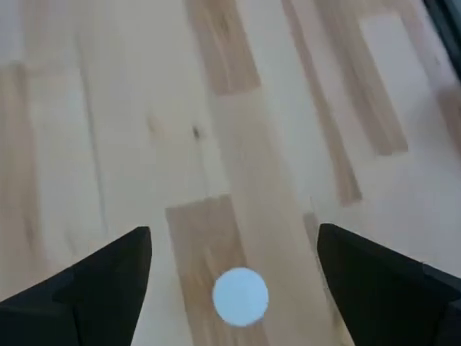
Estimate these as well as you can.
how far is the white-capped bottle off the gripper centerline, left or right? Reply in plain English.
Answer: Around 0.008 m right.
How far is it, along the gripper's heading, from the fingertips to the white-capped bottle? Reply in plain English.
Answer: The white-capped bottle is 0.035 m ahead.
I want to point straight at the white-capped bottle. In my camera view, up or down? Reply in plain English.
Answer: That's a move down.
